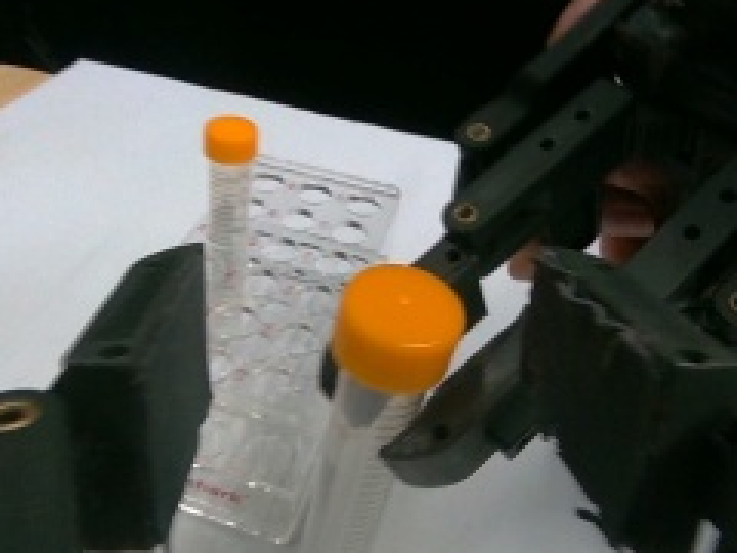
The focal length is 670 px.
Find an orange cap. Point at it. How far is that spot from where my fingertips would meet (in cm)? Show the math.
Where the fingertips would meet: pixel (363, 318), depth ~ 11.4 cm
Orange cap: pixel (400, 327), depth ~ 10.9 cm
Forward = object depth - fingertip depth = 10.9 - 11.4 = -0.5 cm
Right of the fingertips ~ 0.6 cm
Down from the fingertips ~ 0.1 cm
Total distance = sqrt(forward**2 + right**2 + down**2) = sqrt((-0.5)**2 + 0.6**2 + 0.1**2) = 0.8 cm
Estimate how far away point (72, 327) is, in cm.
33.6
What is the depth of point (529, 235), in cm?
16.0
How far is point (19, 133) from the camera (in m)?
0.481
